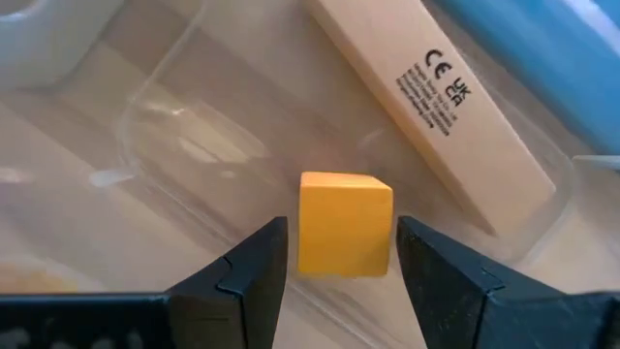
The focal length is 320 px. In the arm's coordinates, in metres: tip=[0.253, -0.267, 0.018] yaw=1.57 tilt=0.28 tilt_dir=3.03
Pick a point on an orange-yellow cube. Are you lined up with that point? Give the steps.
Orange-yellow cube: pixel (345, 215)
Going straight down, the gripper lands at: (346, 229)
Offset right in the picture ≈ -0.001 m
Offset up in the picture ≈ 0.007 m
Picture right, in the arm's axes = (cos(yaw), sin(yaw)) = (cos(1.57), sin(1.57)) = (0.001, 1.000)
Picture up, in the arm's axes = (-sin(yaw), cos(yaw)) = (-1.000, 0.001)
Move = offset right * picture right + offset up * picture up = -0.001 * (0.001, 1.000) + 0.007 * (-1.000, 0.001) = (-0.007, -0.001) m
Goal = tip + move = (0.253, -0.267) + (-0.007, -0.001) = (0.246, -0.268) m
Length of the move = sqrt((-0.007)^2 + (-0.001)^2) = 0.007 m
Lined up (within 0.02 m)? 0.007 < 0.02, so yes
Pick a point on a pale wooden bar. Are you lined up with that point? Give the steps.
Pale wooden bar: pixel (425, 107)
Going straight down, the gripper lands at: (346, 229)
Offset right in the picture ≈ 0.029 m
Offset up in the picture ≈ 0.042 m
Picture right, in the arm's axes = (cos(yaw), sin(yaw)) = (cos(1.57), sin(1.57)) = (0.001, 1.000)
Picture up, in the arm's axes = (-sin(yaw), cos(yaw)) = (-1.000, 0.001)
Move = offset right * picture right + offset up * picture up = 0.029 * (0.001, 1.000) + 0.042 * (-1.000, 0.001) = (-0.042, 0.029) m
Goal = tip + move = (0.253, -0.267) + (-0.042, 0.029) = (0.211, -0.238) m
Length of the move = sqrt((-0.042)^2 + 0.029^2) = 0.051 m
Lined up (within 0.02 m)? 0.051 >= 0.02, so no
